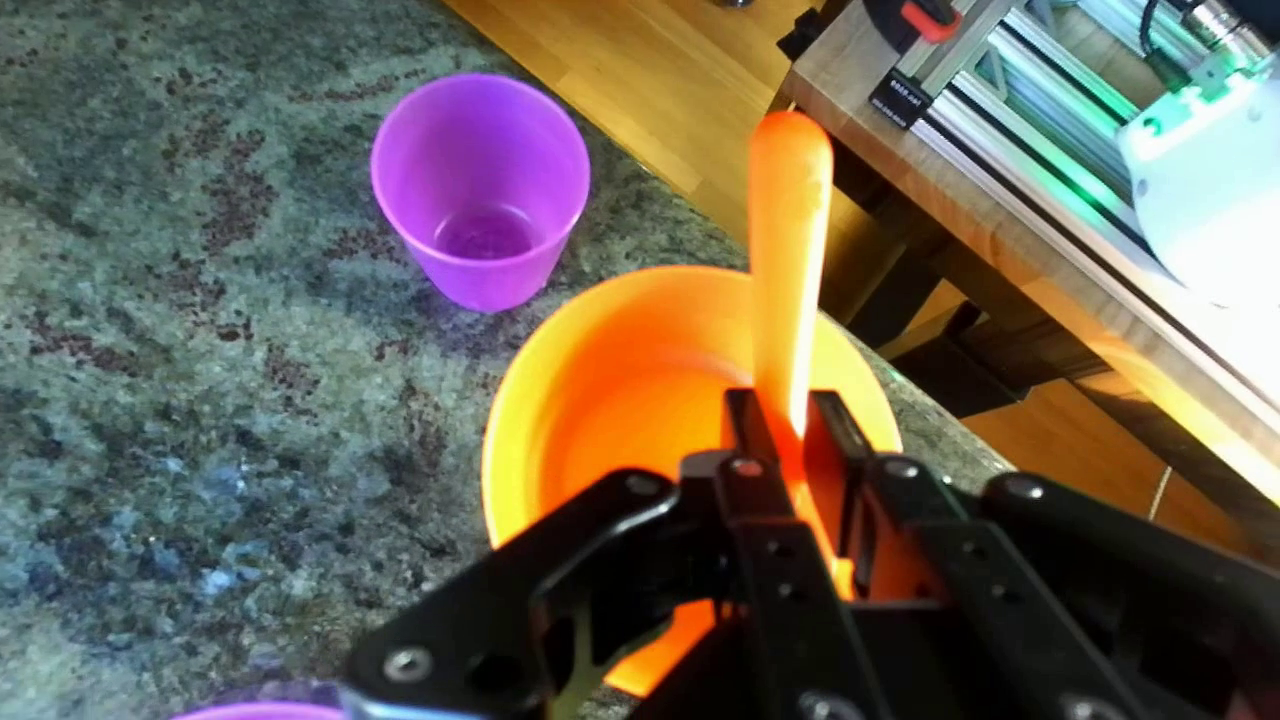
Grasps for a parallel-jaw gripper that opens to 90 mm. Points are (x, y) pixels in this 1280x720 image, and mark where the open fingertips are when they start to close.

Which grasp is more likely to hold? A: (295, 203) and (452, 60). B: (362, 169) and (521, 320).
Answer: B

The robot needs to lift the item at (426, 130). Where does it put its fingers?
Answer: [[366, 208], [597, 204]]

